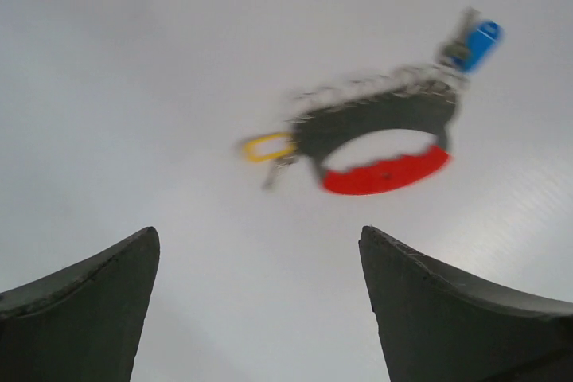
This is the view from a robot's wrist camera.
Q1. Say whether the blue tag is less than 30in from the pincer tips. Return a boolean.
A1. true

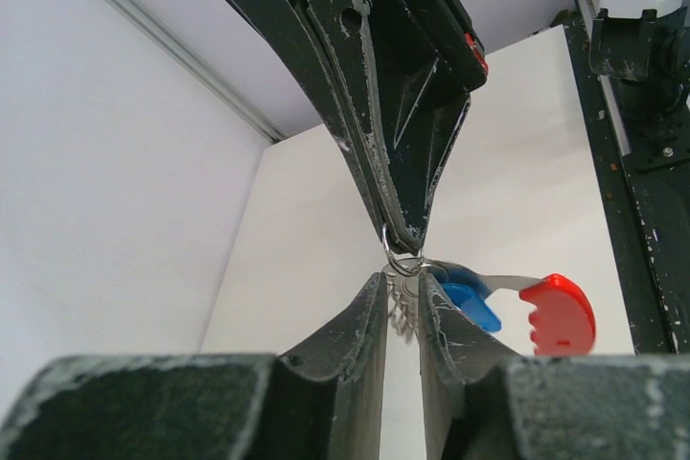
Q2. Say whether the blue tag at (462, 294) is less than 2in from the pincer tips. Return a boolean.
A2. true

